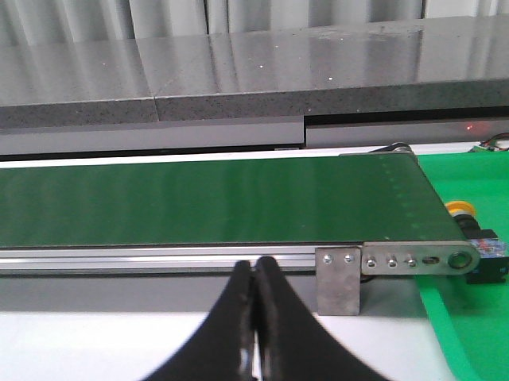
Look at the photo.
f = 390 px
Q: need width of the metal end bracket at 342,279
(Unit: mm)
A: 31 millimeters
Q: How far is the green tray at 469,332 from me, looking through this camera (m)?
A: 0.268 meters
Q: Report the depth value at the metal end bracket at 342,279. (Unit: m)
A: 0.284 meters
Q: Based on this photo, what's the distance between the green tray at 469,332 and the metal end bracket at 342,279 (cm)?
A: 9.1 centimeters
